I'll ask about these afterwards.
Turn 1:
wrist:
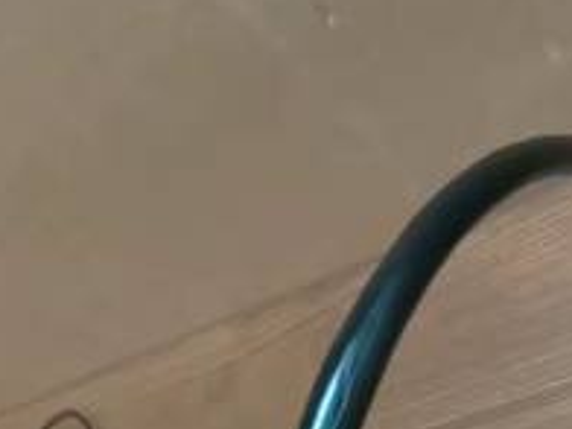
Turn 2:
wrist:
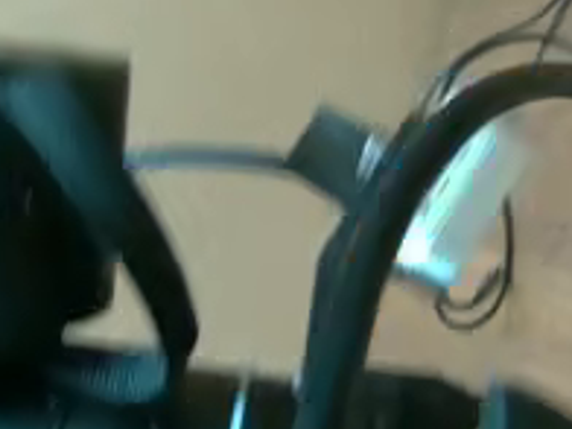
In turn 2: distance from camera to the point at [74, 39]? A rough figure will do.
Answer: roughly 82 cm
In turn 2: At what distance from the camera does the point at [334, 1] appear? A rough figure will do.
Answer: roughly 90 cm
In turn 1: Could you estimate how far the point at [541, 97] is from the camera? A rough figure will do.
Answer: roughly 64 cm
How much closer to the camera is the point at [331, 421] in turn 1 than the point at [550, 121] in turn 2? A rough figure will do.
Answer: 64 cm
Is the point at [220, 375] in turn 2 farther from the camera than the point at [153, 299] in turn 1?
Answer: nope
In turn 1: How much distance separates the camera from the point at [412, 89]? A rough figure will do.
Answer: roughly 64 cm
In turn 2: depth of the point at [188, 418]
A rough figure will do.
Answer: roughly 21 cm
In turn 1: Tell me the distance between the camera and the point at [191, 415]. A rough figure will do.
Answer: roughly 83 cm
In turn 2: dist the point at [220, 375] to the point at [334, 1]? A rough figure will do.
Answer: roughly 72 cm
